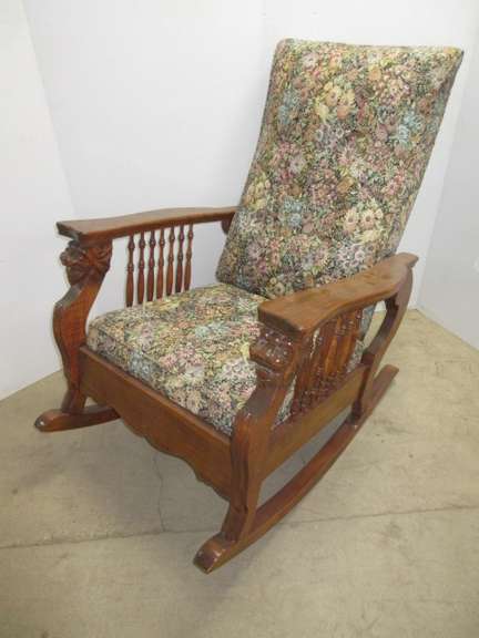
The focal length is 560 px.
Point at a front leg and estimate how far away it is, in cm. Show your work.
Location: (252, 446)
Opposite edges: (218, 566), (281, 333)
Size in the image = √((281 − 218)² + (566 − 333)²) = 241 px
Real size ≈ 41.3 cm
Distance from the camera = focal length × real size ÷ size in the image = 560 × 41.3 ÷ 241 = 96.0 cm
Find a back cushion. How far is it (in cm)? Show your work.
Location: (335, 162)
Opposite edges: (257, 292), (404, 47)
Size in the image = √((404 − 257)² + (292 − 47)²) = 286 px
Real size ≈ 65.2 cm
Distance from the camera = focal length × real size ÷ size in the image = 560 × 65.2 ÷ 286 = 127.7 cm
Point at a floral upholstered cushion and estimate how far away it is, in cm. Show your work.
Location: (191, 348)
Opposite edges: (89, 328), (355, 366)
Size in the image = √((355 − 89)² + (366 − 328)²) = 269 px
Real size ≈ 55.1 cm
Distance from the camera = focal length × real size ÷ size in the image = 560 × 55.1 ÷ 269 = 114.7 cm
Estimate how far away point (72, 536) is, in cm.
118.8
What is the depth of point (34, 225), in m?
1.492
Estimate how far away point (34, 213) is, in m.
1.481
